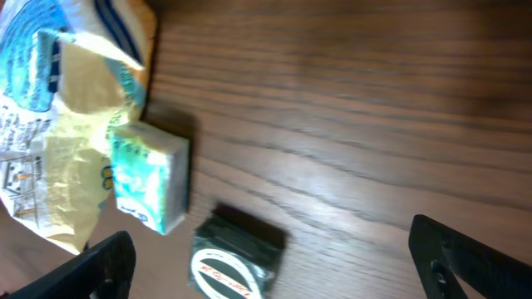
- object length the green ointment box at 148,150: 74 mm.
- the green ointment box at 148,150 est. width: 50 mm.
